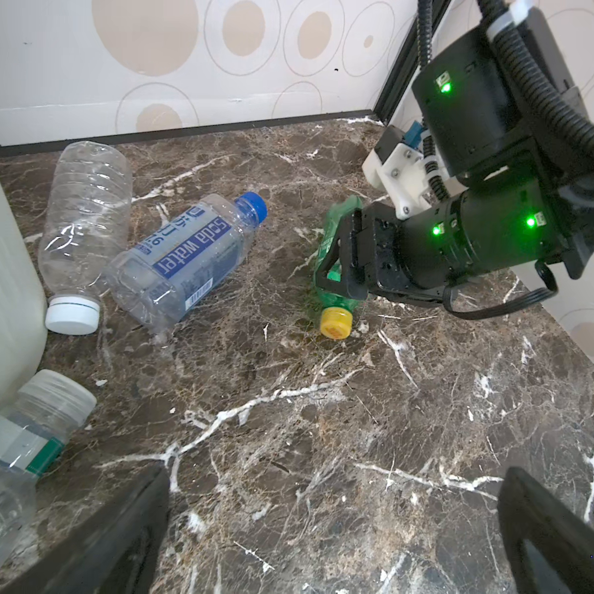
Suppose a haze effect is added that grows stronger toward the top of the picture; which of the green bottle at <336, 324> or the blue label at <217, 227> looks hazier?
the blue label

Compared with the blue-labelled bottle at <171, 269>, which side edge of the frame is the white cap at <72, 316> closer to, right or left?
left

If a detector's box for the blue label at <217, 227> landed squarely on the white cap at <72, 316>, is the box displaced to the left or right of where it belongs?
left

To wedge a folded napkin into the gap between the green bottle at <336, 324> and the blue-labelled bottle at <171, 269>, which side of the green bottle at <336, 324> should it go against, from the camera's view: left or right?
left

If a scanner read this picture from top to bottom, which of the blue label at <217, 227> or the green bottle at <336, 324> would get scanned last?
the green bottle

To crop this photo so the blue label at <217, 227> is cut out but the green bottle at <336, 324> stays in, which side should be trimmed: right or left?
left

